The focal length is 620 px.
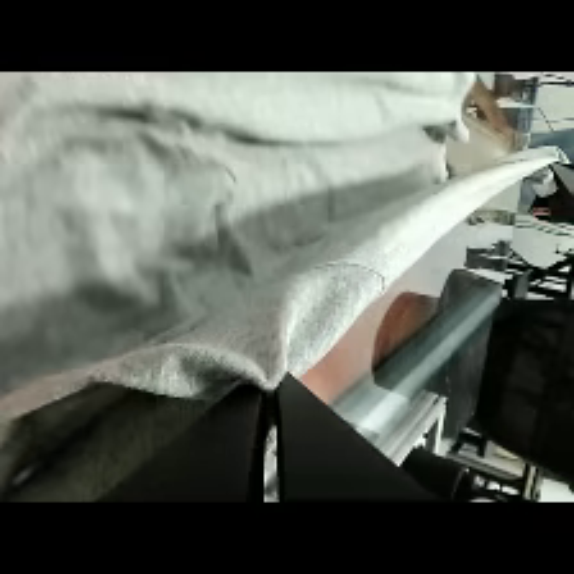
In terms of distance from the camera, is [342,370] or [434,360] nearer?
[342,370]

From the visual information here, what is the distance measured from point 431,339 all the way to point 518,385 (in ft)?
2.96

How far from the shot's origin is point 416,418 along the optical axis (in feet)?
2.84

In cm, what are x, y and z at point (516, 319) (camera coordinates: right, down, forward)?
(68.3, 6.1, 169.1)

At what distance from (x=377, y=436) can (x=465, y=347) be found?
362 millimetres

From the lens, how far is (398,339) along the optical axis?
0.77m

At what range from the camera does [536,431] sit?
1.59 metres

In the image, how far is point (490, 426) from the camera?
5.512 ft

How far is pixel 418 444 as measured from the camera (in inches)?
33.19

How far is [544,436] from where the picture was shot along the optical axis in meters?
1.58

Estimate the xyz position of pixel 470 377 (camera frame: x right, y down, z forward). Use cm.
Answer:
(37.5, 15.0, 113.9)

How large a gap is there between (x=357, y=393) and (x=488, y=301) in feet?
1.68

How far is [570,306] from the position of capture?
1.61 m

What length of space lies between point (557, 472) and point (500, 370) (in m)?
0.29

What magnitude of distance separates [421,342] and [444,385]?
0.17 meters

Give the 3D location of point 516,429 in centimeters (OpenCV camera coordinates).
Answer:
(65.6, 35.0, 162.4)

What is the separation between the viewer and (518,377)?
1.64 m

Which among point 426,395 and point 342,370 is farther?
point 426,395

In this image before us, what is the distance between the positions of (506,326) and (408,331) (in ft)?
3.37

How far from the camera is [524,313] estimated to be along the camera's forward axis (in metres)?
1.68
